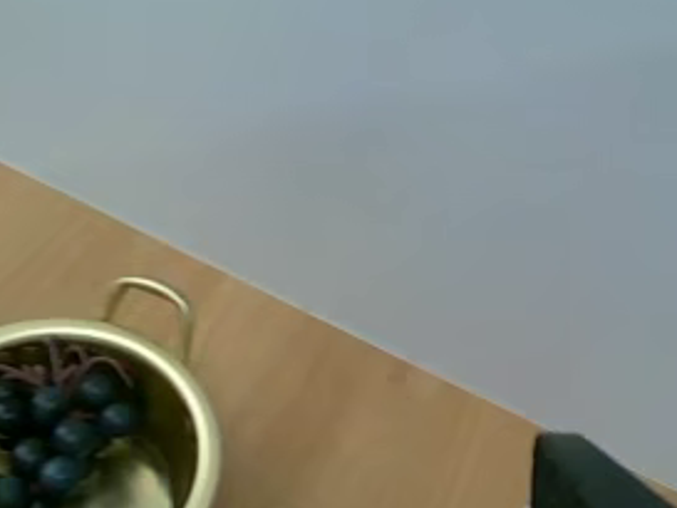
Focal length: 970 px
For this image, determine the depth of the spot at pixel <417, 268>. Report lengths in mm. 578 mm
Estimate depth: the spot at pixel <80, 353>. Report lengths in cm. 53.0 cm
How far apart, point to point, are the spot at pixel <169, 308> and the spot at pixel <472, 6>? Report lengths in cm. 29.9 cm
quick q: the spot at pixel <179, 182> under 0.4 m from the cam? no
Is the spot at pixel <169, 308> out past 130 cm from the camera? no
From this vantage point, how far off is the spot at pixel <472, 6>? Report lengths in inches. 17.6 in
